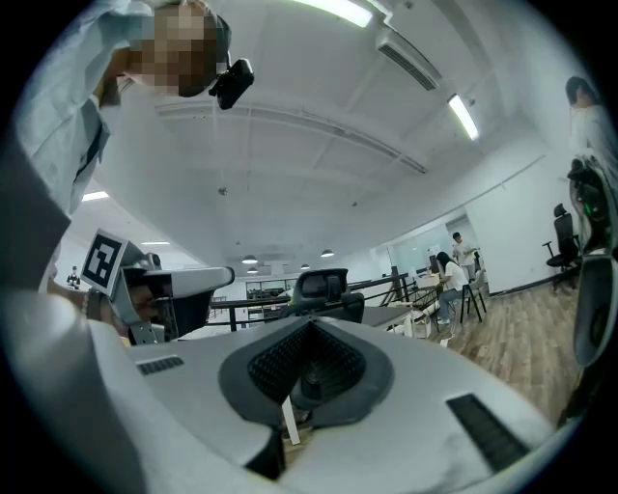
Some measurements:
front-most of pixel x=348, y=145, the chair near x=323, y=287 = The chair near x=323, y=287.
pixel x=300, y=152 depth from viewpoint = 2.4 meters.
sensor-to-pixel x=274, y=176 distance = 2.8 meters.
camera range to pixel x=269, y=164 = 2.5 meters.
pixel x=323, y=289 distance from lens = 0.7 meters.
